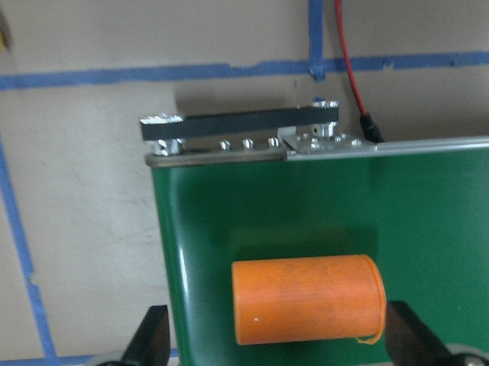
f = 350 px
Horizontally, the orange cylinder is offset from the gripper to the right.
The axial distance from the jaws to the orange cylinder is 1.3 inches.
